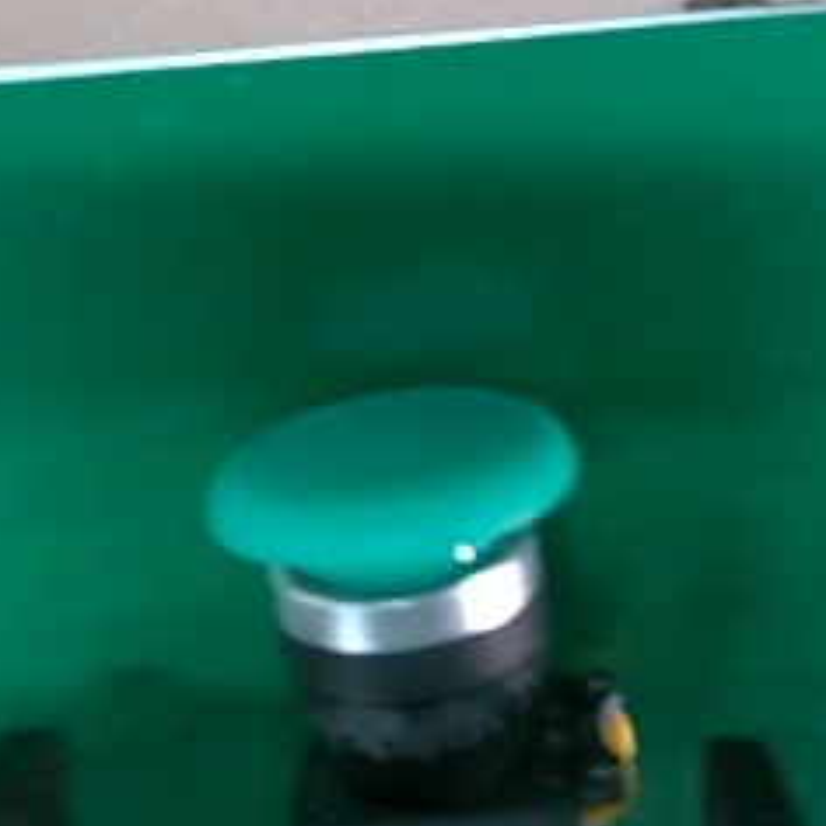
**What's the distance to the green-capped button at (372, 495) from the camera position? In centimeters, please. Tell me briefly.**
The distance from the camera to the green-capped button at (372, 495) is 14.2 centimeters.

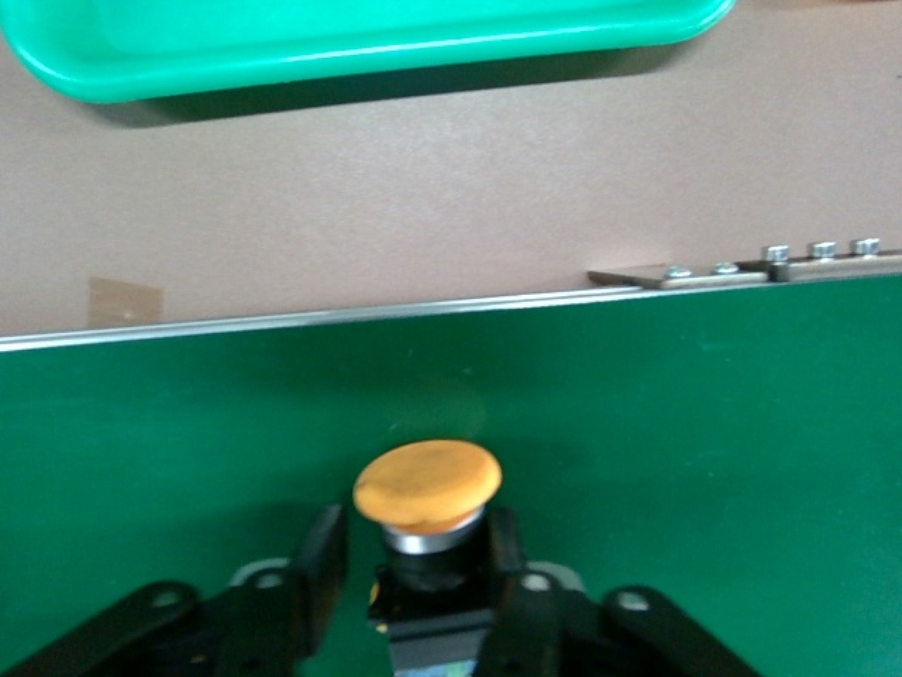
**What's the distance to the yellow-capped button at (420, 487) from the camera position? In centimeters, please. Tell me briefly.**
The distance from the camera to the yellow-capped button at (420, 487) is 13.7 centimeters.

